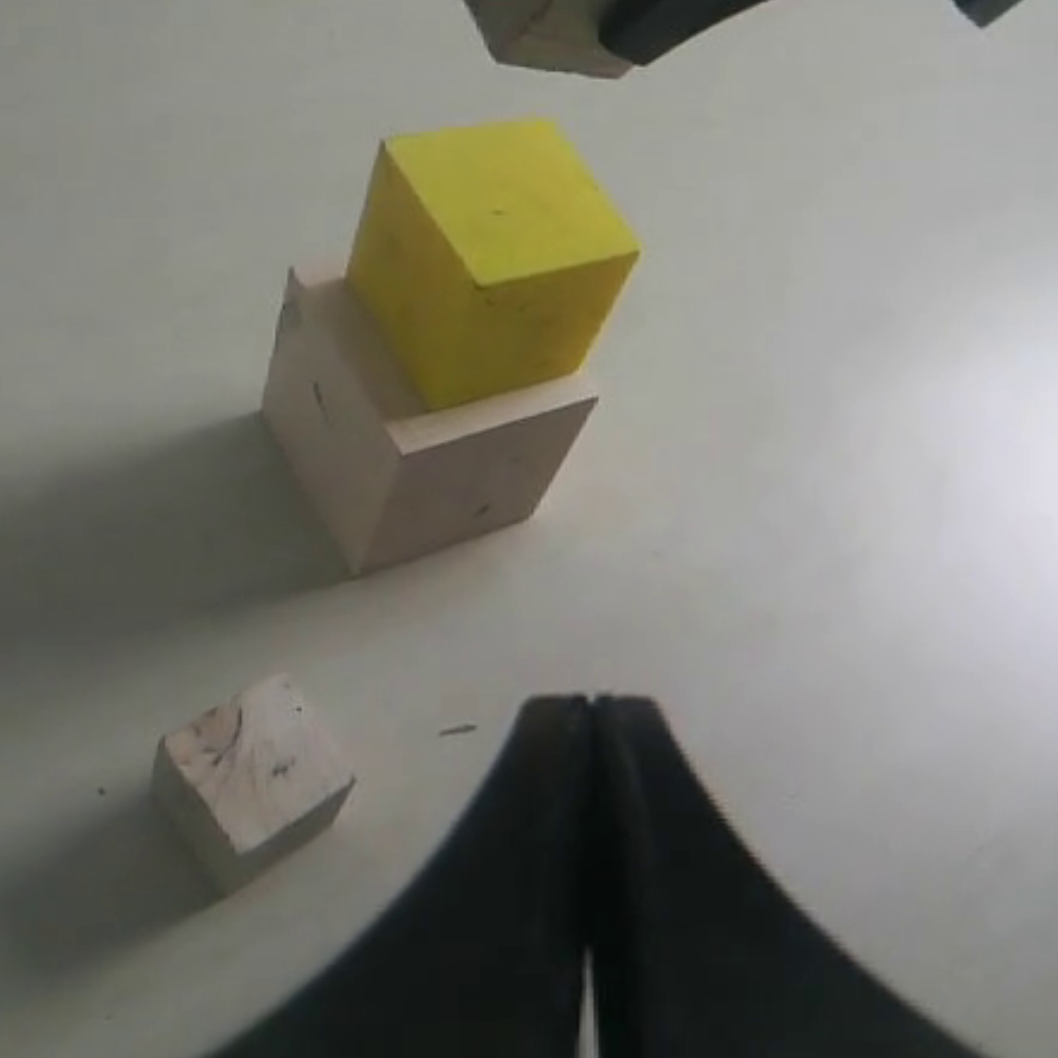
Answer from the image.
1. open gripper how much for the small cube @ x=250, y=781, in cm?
4.9 centimeters.
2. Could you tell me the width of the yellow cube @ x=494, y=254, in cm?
7.9 centimeters.
